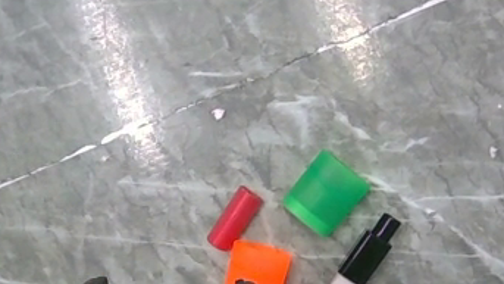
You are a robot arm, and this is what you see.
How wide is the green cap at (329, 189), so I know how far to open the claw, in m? 0.027 metres
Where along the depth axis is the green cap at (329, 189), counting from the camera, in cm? 25.0 centimetres
